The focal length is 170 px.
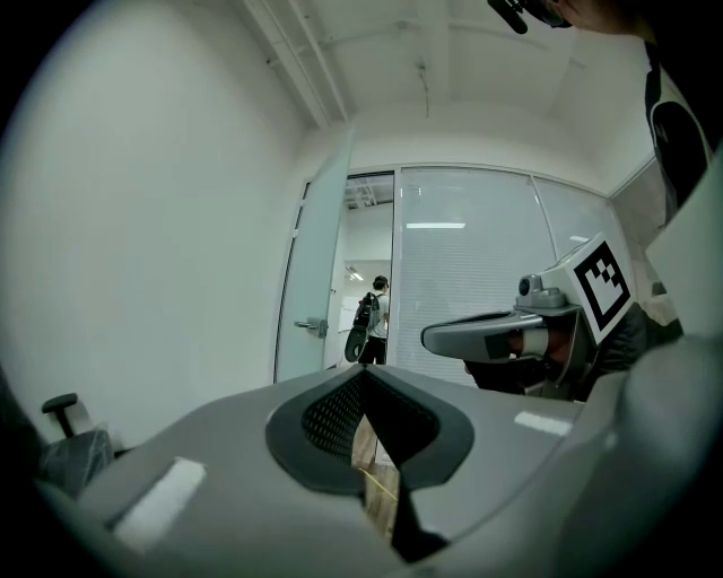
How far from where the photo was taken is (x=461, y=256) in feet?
3.284

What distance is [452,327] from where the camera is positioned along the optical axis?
0.479 ft

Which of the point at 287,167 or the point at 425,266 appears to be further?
the point at 287,167

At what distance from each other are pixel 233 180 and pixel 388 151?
1307 mm

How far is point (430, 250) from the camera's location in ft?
3.479

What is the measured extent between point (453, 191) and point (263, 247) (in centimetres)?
158.9

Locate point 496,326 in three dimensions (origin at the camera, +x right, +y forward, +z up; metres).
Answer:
(0.111, 0.118, -0.033)

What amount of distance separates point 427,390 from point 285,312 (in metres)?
1.356

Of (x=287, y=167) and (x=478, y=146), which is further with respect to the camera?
(x=287, y=167)

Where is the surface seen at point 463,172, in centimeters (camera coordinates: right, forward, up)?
(81.3, 110.0, 92.3)

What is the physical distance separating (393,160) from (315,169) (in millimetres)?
764

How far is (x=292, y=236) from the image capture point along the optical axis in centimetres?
137.8

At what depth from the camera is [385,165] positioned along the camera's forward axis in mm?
1277

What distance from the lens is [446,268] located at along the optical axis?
3.326 feet

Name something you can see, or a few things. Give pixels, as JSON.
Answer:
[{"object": "door", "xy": [319, 272]}]

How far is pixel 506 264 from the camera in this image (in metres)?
0.911

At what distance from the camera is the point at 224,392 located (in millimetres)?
903
